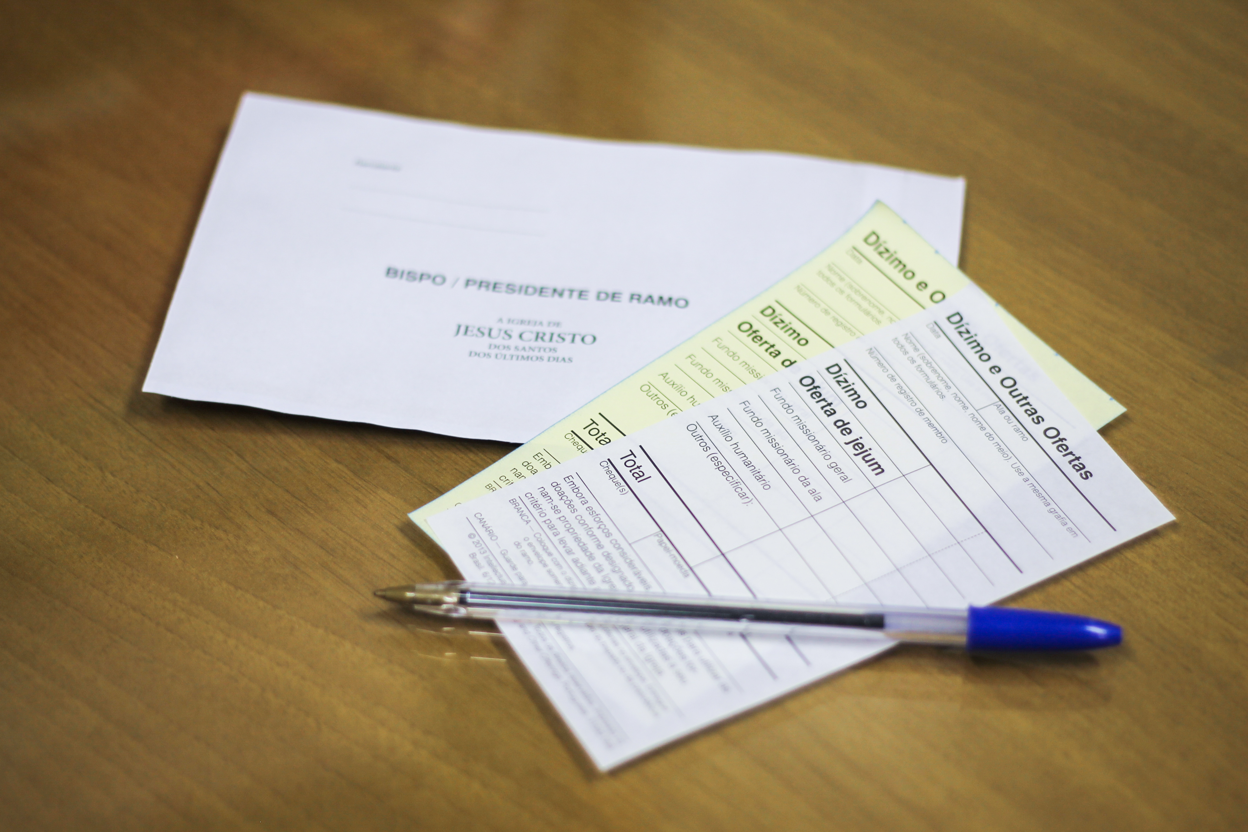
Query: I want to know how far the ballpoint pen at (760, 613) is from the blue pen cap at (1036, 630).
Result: Roughly 53 millimeters
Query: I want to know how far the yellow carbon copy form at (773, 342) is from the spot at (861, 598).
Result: Roughly 65 millimeters
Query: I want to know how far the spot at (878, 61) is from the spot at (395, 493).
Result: Roughly 181 millimeters
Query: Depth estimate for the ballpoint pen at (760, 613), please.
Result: Roughly 246 millimeters
